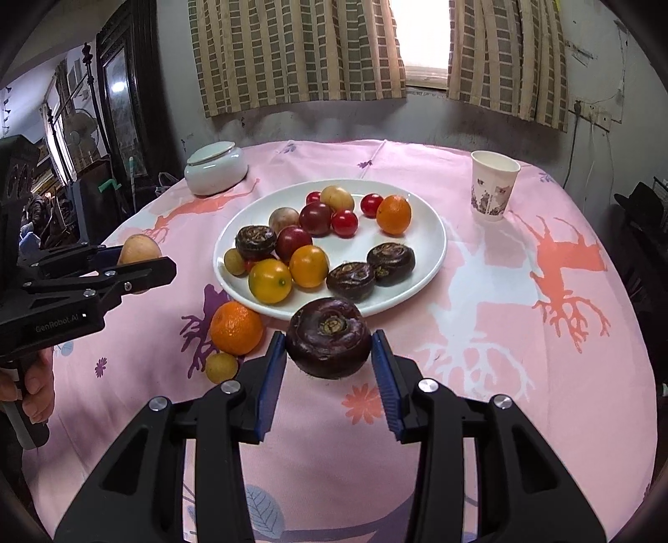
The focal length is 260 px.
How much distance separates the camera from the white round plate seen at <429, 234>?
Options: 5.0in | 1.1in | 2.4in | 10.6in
10.6in
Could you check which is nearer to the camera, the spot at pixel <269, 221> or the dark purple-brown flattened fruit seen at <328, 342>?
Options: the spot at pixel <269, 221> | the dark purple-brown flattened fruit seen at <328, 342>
the dark purple-brown flattened fruit seen at <328, 342>
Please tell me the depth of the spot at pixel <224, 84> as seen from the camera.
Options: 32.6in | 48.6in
32.6in
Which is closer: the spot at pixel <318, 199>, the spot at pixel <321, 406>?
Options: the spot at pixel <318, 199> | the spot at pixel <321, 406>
the spot at pixel <321, 406>
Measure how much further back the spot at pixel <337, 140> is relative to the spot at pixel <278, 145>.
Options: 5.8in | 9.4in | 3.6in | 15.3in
15.3in
